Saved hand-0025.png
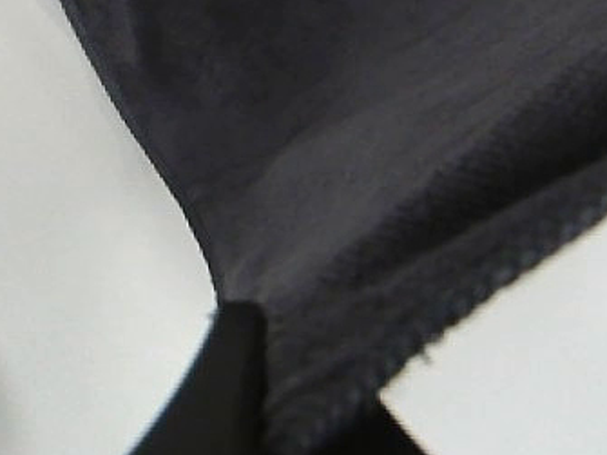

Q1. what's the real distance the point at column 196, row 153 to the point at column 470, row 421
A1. 177 millimetres

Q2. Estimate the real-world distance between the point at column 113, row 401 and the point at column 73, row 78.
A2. 155 millimetres

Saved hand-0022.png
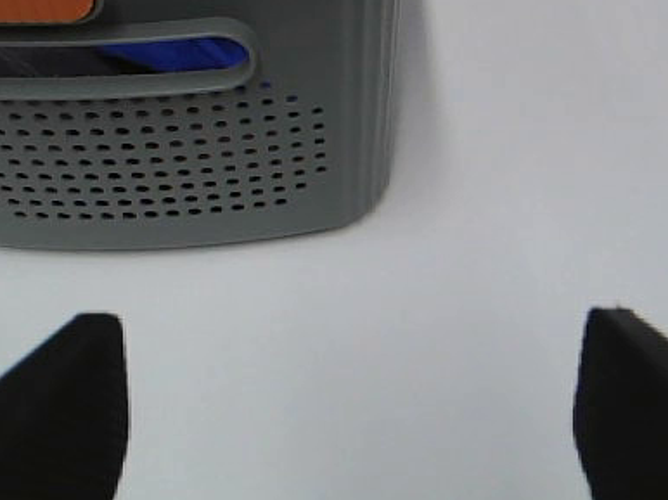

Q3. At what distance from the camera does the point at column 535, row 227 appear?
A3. 443 millimetres

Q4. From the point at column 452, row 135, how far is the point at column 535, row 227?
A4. 75 millimetres

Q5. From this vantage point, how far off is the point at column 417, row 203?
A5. 454 millimetres

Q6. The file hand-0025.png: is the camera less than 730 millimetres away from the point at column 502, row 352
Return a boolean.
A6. true

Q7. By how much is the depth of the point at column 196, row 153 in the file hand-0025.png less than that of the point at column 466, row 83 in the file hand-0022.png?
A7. 84 millimetres

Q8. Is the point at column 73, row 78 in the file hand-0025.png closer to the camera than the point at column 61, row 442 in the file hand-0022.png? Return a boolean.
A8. false

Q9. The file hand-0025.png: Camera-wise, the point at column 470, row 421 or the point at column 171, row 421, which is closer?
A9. the point at column 171, row 421

